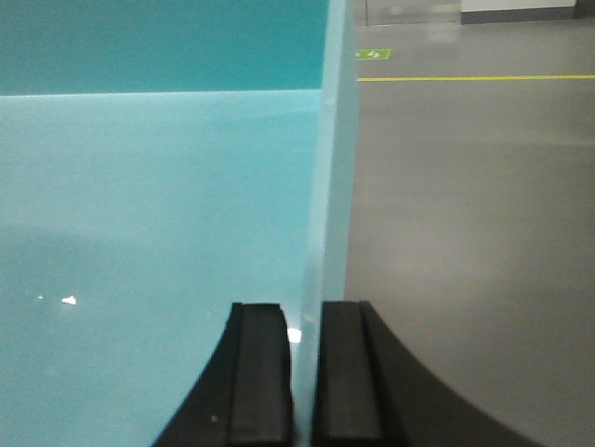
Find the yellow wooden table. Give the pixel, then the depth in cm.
I can't tell, because I don't see any yellow wooden table.
